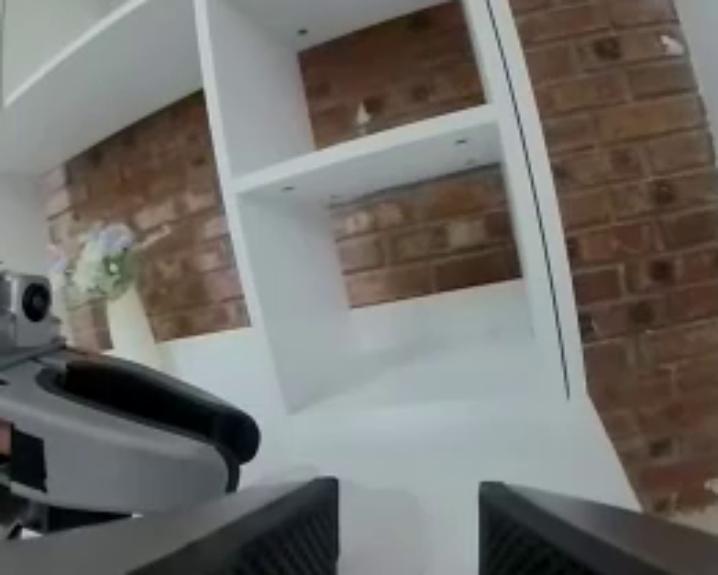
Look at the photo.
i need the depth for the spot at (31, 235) About 84.4 centimeters
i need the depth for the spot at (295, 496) About 8.7 centimeters
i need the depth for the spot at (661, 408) About 56.6 centimeters
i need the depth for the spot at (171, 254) About 84.1 centimeters
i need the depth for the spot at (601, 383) About 59.7 centimeters
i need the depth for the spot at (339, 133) About 68.0 centimeters
